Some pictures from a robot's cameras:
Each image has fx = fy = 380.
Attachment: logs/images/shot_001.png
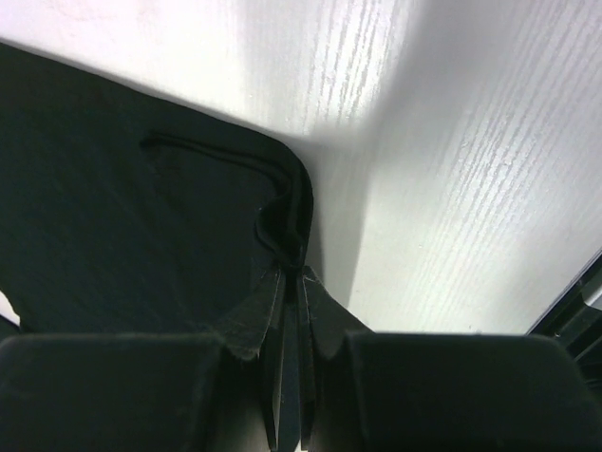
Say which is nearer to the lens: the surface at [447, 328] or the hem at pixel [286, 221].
The hem at pixel [286, 221].
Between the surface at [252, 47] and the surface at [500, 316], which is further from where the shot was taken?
The surface at [500, 316].
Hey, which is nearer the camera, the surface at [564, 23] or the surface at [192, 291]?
The surface at [564, 23].
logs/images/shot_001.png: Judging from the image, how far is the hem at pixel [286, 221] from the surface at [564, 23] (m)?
Approximately 0.124m.
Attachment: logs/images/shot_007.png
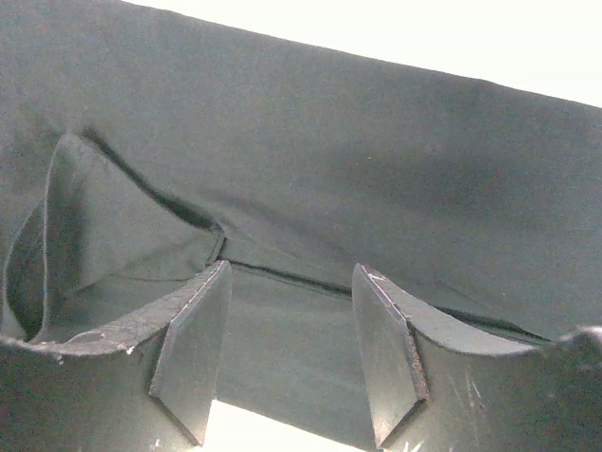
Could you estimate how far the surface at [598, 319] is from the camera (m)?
Approximately 0.202m.
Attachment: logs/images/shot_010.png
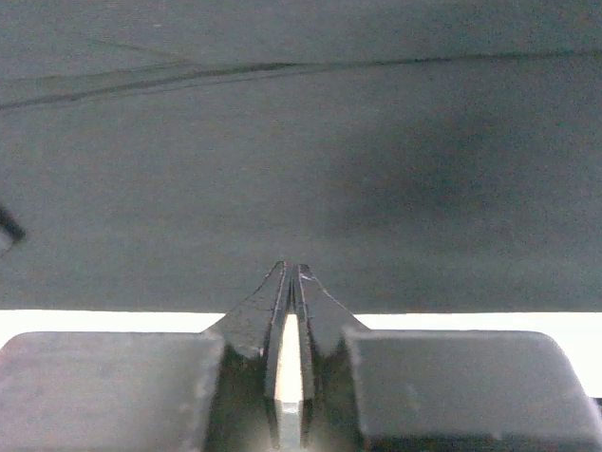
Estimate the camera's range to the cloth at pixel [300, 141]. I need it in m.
Approximately 0.177m.
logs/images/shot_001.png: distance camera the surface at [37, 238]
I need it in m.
Approximately 0.307m.
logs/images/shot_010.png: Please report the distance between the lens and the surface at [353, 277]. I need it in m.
Approximately 0.209m.
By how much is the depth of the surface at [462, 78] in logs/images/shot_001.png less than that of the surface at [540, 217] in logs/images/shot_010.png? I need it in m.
0.051m.
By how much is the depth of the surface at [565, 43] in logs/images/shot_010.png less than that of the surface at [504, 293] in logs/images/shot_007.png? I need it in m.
0.064m.
